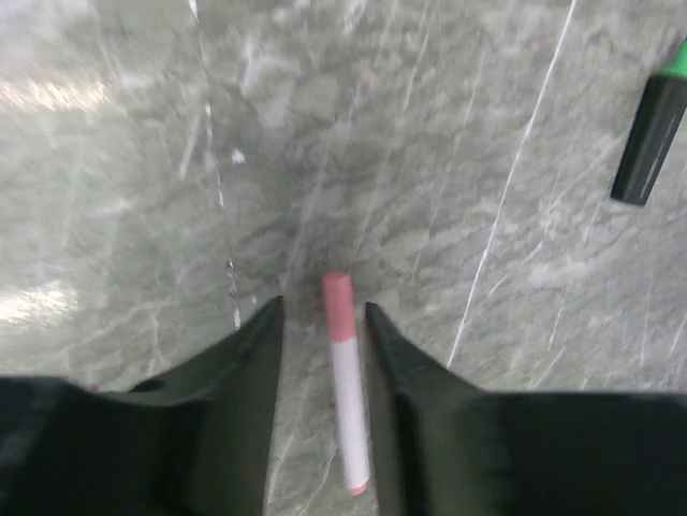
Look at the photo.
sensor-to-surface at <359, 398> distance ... 8.1 inches
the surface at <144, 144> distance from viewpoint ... 6.1 inches
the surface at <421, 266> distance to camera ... 8.5 inches
